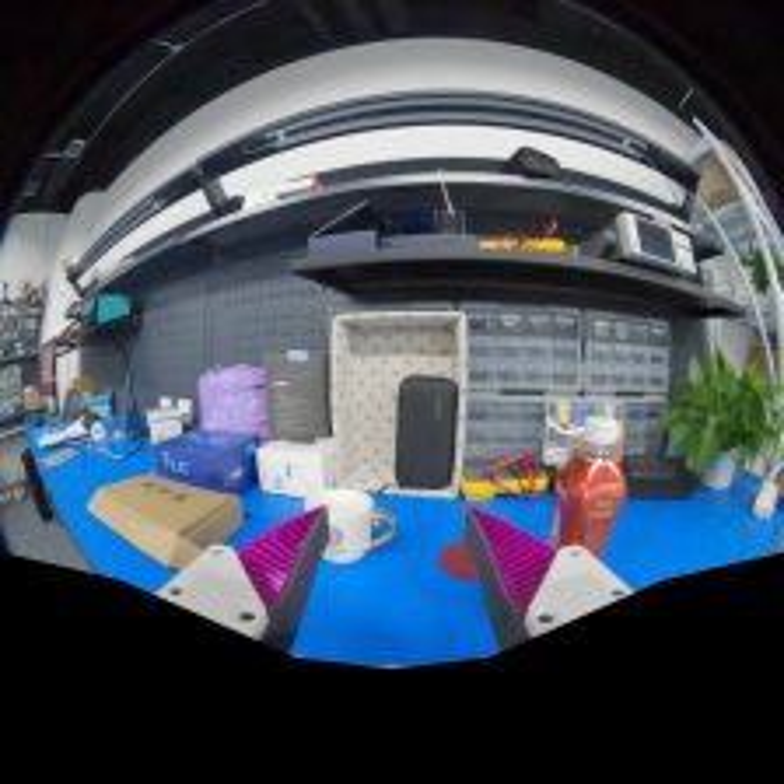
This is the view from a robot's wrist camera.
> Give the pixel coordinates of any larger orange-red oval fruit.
Not in frame.
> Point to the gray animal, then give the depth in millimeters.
No gray animal in this image.
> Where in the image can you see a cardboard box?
(162, 516)
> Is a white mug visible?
Yes.
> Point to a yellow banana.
Yellow banana not visible.
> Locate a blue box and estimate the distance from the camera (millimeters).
(201, 456), 467 millimeters
